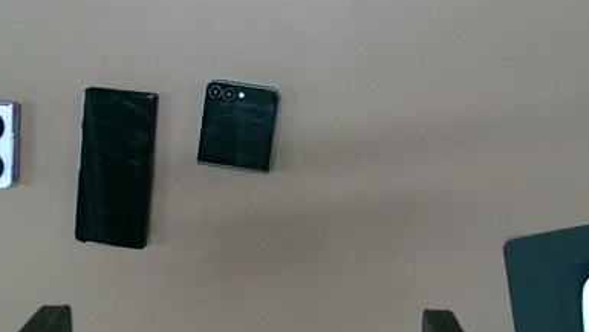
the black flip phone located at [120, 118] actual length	6.1 inches
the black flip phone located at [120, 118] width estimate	2.8 inches
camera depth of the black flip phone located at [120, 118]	22.6 inches
